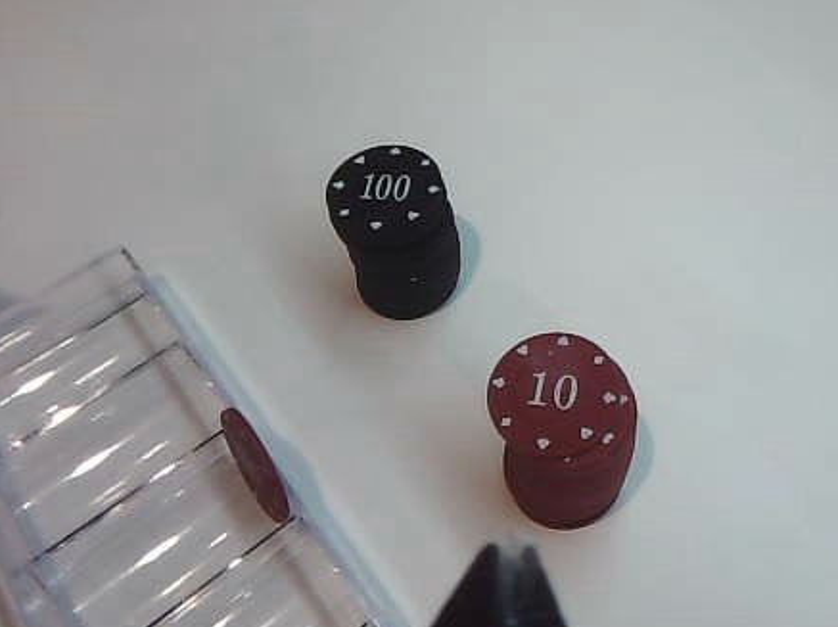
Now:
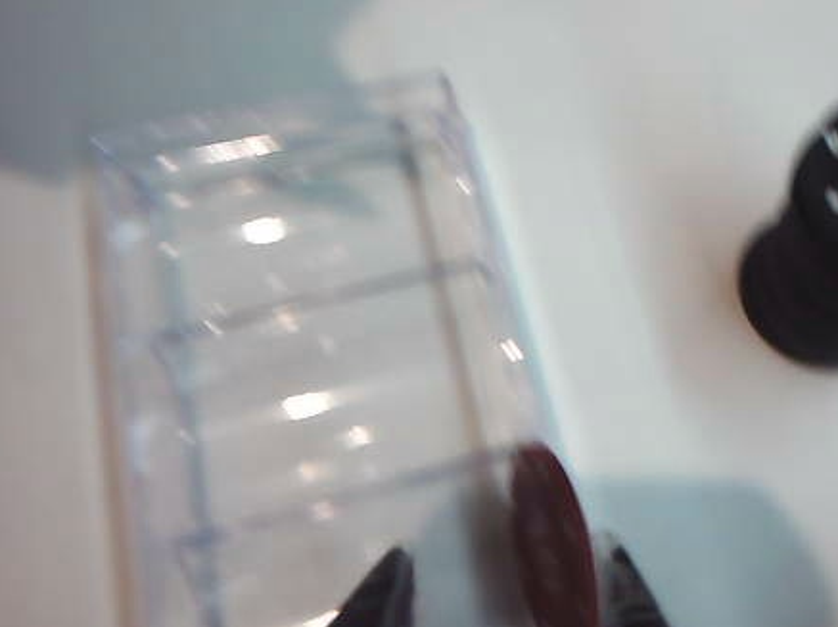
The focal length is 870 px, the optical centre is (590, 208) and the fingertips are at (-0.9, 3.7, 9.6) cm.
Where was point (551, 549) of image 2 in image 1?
[249, 459]
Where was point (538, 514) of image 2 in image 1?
[237, 445]
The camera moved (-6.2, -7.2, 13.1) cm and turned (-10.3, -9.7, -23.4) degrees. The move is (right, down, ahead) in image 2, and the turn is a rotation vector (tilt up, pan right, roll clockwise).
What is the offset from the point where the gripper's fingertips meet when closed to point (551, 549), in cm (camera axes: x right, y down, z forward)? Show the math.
Same point in image 1: (249, 459)
Lens distortion: small
Corrected for the turn = (249, 459) rotated by (10.3, 9.7, 23.4) degrees = (377, 177)
Parallax in y = 177 - 549 = -372 px
Pixels from centre = 177 - 208 = -31 px
Depth = (focal length * move down - pixels from centre * move ahead) / parallax = (870 * (-7.2) - (-31) * 13.1) / (-372) = (-6264 - (-406.1)) / (-372) = -5857.9 / (-372) = 15.7 cm
Right of the camera = (x - centre x) * depth / focal length = (551 - 590) * 15.7 / 870 = -0.7 cm
Down from the camera = (y - centre y) * depth / focal length = (549 - 208) * 15.7 / 870 = 6.2 cm
Offset = (right, down, depth) - fingertips = (-0.7, 6.2, 15.7) - (-0.9, 3.7, 9.6) = (0.2, 2.5, 6.1) cm
If I closed now, would that point be between the fingertips? no
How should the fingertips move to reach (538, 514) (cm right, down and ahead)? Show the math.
Same point in image 1: (237, 445)
Lens distortion: small
Corrected for the turn = (237, 445) rotated by (10.3, 9.7, 23.4) degrees = (371, 161)
Parallax in y = 161 - 514 = -353 px
Pixels from centre = 161 - 208 = -47 px
Depth = (focal length * move down - pixels from centre * move ahead) / parallax = (870 * (-7.2) - (-47) * 13.1) / (-353) = (-6264 - (-615.7)) / (-353) = -5648.3 / (-353) = 16.0 cm
Right of the camera = (x - centre x) * depth / focal length = (538 - 590) * 16.0 / 870 = -1.0 cm
Down from the camera = (y - centre y) * depth / focal length = (514 - 208) * 16.0 / 870 = 5.6 cm
Offset = (right, down, depth) - fingertips = (-1.0, 5.6, 16.0) - (-0.9, 3.7, 9.6) = (-0.1, 1.9, 6.4) cm
If I closed now, would that point be between the fingertips? no
